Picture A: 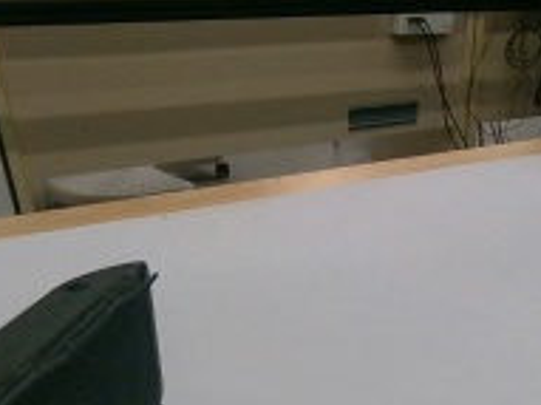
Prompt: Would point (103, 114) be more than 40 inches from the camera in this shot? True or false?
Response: true

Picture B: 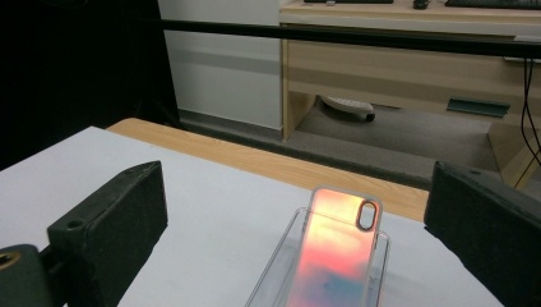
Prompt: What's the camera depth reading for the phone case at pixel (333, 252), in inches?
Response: approximately 10.9 inches

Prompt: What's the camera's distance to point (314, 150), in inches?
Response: approximately 63.5 inches

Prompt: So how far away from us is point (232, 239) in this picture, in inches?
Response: approximately 14.5 inches

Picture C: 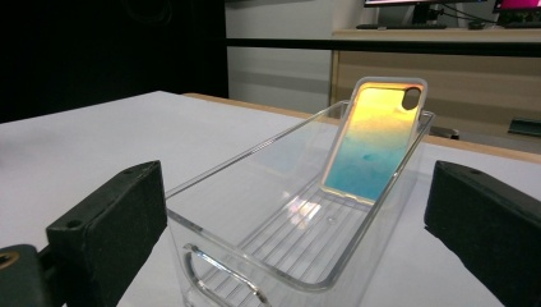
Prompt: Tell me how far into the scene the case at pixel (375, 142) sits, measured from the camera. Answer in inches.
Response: approximately 11.0 inches

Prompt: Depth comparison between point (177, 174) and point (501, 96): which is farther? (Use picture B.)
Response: point (501, 96)

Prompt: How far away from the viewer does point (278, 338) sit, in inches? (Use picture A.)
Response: approximately 11.7 inches

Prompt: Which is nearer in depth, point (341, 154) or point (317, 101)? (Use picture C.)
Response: point (341, 154)

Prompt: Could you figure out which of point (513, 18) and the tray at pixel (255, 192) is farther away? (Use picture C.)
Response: point (513, 18)

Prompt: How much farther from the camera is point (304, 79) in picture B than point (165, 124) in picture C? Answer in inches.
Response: 38.4 inches

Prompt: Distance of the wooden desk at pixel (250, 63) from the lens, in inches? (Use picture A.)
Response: approximately 59.1 inches

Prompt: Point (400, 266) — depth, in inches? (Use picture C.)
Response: approximately 7.7 inches

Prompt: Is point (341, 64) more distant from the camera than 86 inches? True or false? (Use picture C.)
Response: false

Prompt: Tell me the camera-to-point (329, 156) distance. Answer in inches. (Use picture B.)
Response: approximately 61.4 inches

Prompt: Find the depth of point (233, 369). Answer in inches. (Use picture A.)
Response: approximately 11.0 inches

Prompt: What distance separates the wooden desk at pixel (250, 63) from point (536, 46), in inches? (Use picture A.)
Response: approximately 32.8 inches

